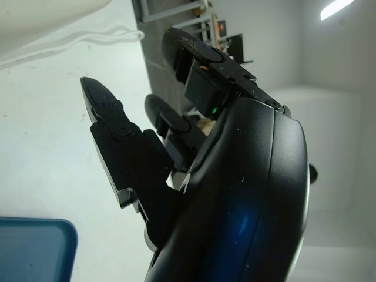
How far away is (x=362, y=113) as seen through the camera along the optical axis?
2175 millimetres

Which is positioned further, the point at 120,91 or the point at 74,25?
the point at 120,91

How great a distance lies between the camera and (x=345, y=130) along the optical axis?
7.823 ft

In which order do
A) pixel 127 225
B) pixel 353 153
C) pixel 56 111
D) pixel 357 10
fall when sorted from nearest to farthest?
1. pixel 56 111
2. pixel 127 225
3. pixel 357 10
4. pixel 353 153

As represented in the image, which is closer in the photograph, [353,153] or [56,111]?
[56,111]

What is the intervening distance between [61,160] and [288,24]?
3.445m

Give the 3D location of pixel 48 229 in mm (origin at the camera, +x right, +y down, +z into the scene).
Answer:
(-163, 112, 213)

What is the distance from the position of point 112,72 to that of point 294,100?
2888 millimetres

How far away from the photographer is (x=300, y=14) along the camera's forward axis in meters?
2.530

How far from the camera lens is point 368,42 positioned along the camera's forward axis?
1.947 m

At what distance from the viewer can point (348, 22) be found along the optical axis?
209.1cm

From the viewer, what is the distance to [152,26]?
232.4 centimetres

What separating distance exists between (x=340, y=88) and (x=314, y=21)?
41.04 inches

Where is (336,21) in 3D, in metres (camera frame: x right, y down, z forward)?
(2.016, -1.508, 2.215)

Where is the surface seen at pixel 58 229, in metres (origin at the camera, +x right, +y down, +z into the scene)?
(-0.159, 0.117, 0.223)

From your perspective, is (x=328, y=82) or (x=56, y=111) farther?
(x=328, y=82)

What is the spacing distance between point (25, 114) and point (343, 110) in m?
3.191

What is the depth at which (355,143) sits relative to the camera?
236.8 cm

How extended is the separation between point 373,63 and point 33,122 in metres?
3.077

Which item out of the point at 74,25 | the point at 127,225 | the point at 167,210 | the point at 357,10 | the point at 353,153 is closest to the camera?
the point at 167,210

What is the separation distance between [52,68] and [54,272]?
0.262 metres

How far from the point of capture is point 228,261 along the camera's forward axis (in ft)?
0.150

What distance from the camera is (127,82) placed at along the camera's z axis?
38.2 cm
